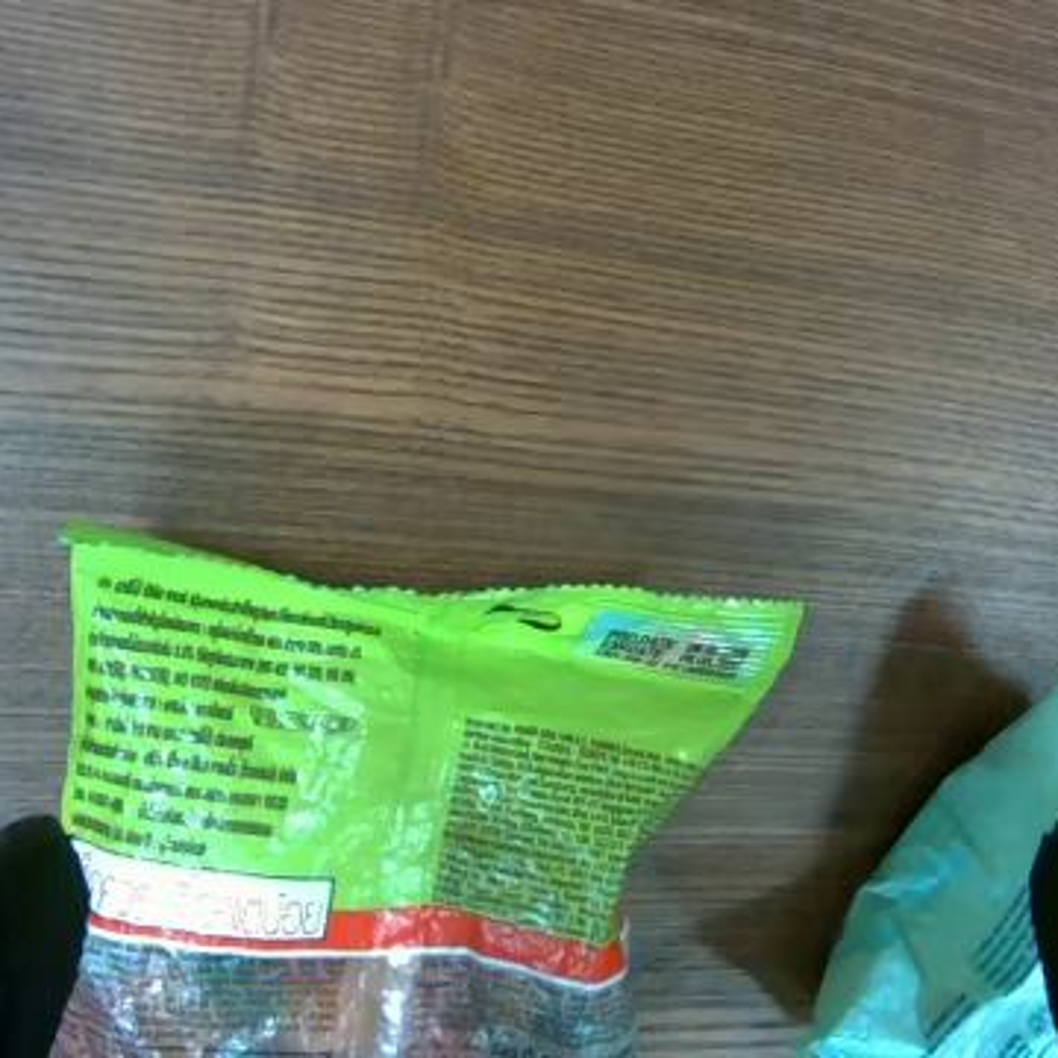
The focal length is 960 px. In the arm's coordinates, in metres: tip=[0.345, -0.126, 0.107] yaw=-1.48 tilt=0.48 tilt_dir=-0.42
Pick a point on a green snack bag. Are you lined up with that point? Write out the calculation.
Green snack bag: at (380, 768)
Going straight down, the gripper lands at: (442, 687)
Gap right in the image ≈ -0.012 m
Gap up in the image ≈ -0.014 m
Image right, in the arm's axes = (cos(yaw), sin(yaw)) = (cos(-1.48), sin(-1.48)) = (0.091, -0.996)
Image up, in the arm's axes = (-sin(yaw), cos(yaw)) = (0.996, 0.091)
Move = gap right · image right + gap up · image up = -0.012 · (0.091, -0.996) + (-0.014) · (0.996, 0.091) = (-0.015, 0.011) m
Target = tip + move = (0.345, -0.126) + (-0.015, 0.011) = (0.330, -0.115) m
Length of the move = √((-0.015)² + 0.011²) = 0.019 m
Lined up (within 0.02 m)? 0.019 < 0.02, so yes
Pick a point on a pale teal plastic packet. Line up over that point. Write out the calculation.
Pale teal plastic packet: at (936, 980)
Going straight down, the gripper lands at: (442, 687)
Gap right in the image ≈ 0.111 m
Gap up in the image ≈ -0.071 m
Image right, in the arm's axes = (cos(yaw), sin(yaw)) = (cos(-1.48), sin(-1.48)) = (0.091, -0.996)
Image up, in the arm's axes = (-sin(yaw), cos(yaw)) = (0.996, 0.091)
Move = gap right · image right + gap up · image up = 0.111 · (0.091, -0.996) + (-0.071) · (0.996, 0.091) = (-0.061, -0.117) m
Target = tip + move = (0.345, -0.126) + (-0.061, -0.117) = (0.284, -0.243) m
Length of the move = √((-0.061)² + (-0.117)²) = 0.132 m
Already lined up (within 0.02 m)? 0.132 ≥ 0.02, so no
